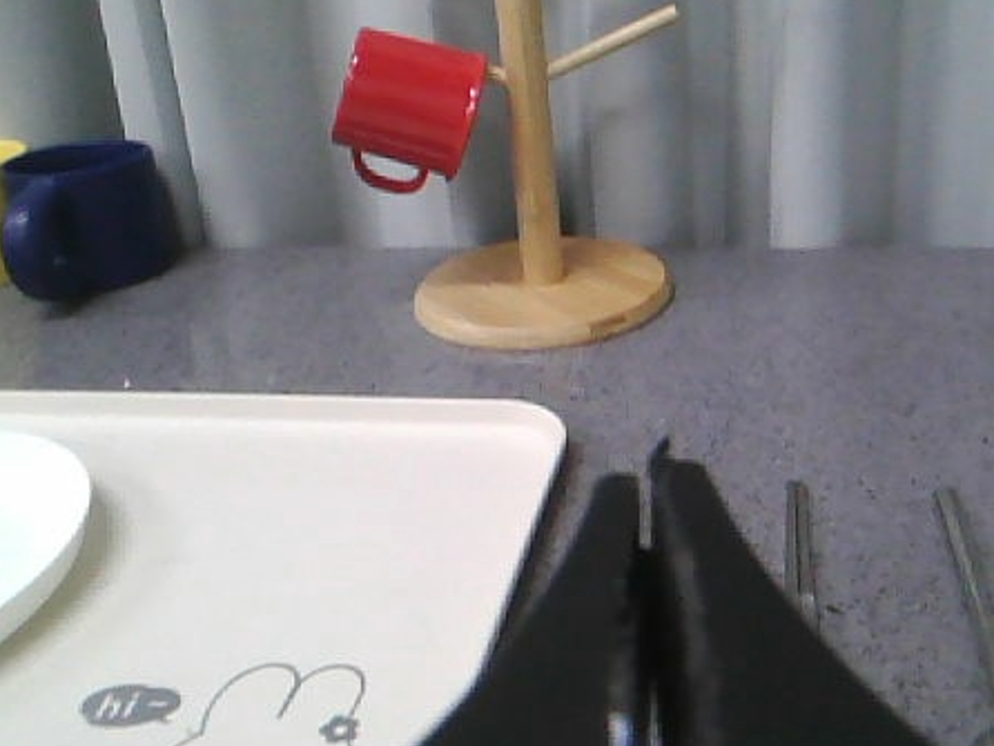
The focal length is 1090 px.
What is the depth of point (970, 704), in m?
0.337
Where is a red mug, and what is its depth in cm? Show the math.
Position in the image: (408, 103)
Edge pixels: (342, 99), (471, 131)
Apparent size = √((471 - 342)² + (131 - 99)²) = 133 px
True size ≈ 6.6 cm
Distance from the camera = focal length · true size / apparent size = 1090 · 6.6 / 133 = 54.1 cm
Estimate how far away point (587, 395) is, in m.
0.531
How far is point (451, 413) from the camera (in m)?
0.500
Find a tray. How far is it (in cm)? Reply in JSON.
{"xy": [279, 600], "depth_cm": 39.6}
